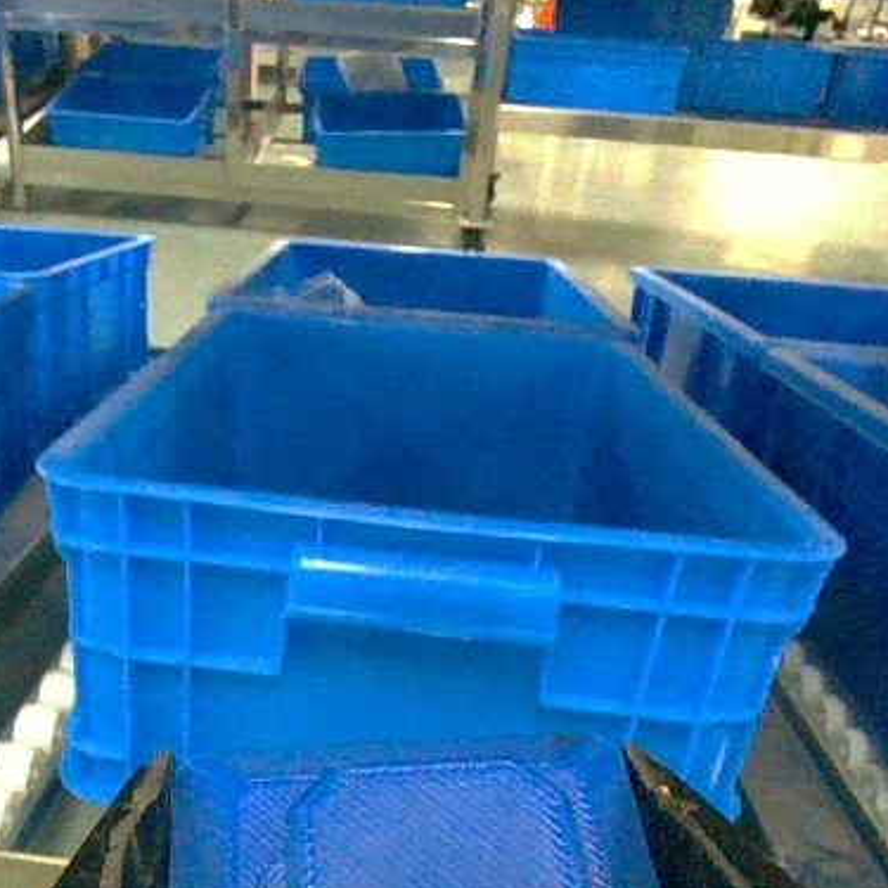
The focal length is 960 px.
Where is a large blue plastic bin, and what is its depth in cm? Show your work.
Pixel: (401, 526)
Opposite edges: (60, 549), (827, 566)
Span in the image = sqrt((827 - 60)^2 + (566 - 549)^2) = 767 px
Physical span ≈ 29.2 cm
Distance from the camera = focal length * physical span / span in the image = 960 * 29.2 / 767 = 36.5 cm
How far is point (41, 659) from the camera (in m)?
0.576
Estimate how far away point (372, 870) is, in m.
0.074
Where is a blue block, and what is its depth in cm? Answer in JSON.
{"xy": [396, 278], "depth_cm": 117.3}
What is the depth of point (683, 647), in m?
0.368
